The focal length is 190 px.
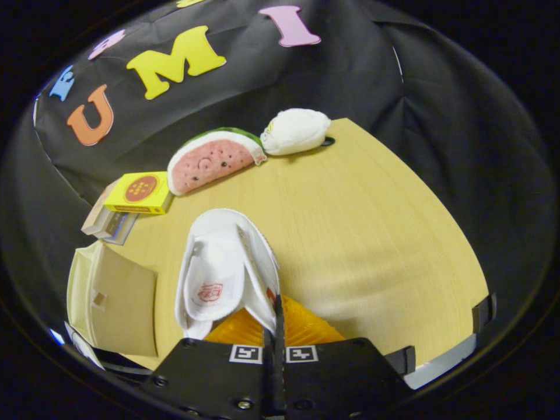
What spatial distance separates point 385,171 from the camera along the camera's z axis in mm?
389

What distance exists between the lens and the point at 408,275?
0.219m

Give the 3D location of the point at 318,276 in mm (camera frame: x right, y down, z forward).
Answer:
(59, 117, 270)

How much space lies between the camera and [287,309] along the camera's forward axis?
0.115 metres

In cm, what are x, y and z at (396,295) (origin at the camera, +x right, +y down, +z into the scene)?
(16.9, 14.1, 20.4)

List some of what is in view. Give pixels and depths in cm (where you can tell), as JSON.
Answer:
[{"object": "plush watermelon slice", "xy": [213, 160], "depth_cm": 46.3}, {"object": "white plush bun", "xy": [294, 131], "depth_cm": 42.5}, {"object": "grey carton", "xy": [105, 225]}, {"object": "table", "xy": [368, 233], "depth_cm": 29.7}, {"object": "white shoe", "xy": [221, 271]}, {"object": "yellow carton", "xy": [140, 192], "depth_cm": 49.6}]

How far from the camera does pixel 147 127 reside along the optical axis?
0.558 meters

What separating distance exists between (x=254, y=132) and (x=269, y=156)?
0.238 m

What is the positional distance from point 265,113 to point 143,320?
0.839 metres

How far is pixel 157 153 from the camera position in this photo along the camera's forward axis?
2.166 feet

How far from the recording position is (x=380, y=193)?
348mm

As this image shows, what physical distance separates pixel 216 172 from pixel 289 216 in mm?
261

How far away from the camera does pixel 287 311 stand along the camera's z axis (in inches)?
4.41

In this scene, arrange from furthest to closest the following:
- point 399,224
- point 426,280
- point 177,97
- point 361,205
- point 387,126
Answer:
1. point 387,126
2. point 177,97
3. point 361,205
4. point 399,224
5. point 426,280

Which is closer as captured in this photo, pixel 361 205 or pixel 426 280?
pixel 426 280

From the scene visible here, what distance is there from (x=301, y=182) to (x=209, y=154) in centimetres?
25.4

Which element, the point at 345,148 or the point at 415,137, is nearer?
the point at 345,148

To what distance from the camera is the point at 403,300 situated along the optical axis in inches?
7.65
